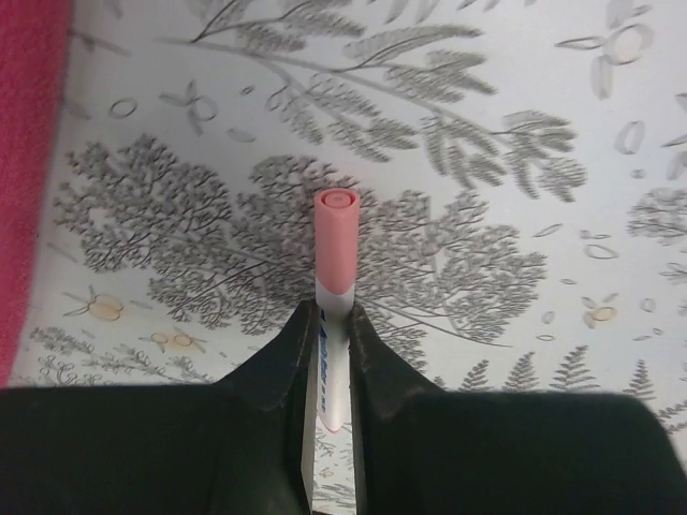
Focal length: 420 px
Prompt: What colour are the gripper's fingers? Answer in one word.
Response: Black

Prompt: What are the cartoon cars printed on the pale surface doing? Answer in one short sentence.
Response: The surface is printed with leafy plants, not cartoon cars.

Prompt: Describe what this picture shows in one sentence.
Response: A dark gripper is positioned over a slim two-tone stick-like object, possibly a pen or marker, lying on a pale surface printed with leafy plants, with a strip of fuzzy material along the left edge.

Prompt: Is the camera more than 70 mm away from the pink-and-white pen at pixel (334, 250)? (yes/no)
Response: yes

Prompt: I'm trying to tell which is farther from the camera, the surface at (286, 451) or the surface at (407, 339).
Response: the surface at (407, 339)

